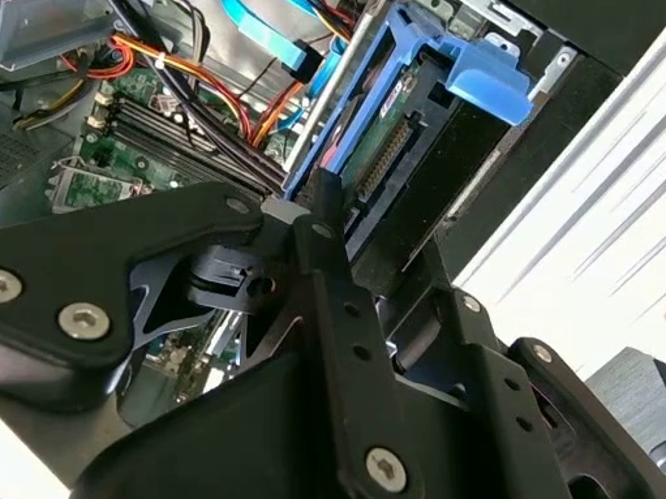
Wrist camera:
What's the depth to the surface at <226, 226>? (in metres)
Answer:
Around 0.104 m.
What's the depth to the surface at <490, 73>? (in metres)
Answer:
Around 0.113 m.
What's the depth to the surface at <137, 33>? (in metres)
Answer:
Around 0.286 m.
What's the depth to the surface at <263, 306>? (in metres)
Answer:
Around 0.114 m.
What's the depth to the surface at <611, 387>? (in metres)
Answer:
Around 1.649 m.
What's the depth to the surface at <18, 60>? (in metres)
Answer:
Around 0.257 m.
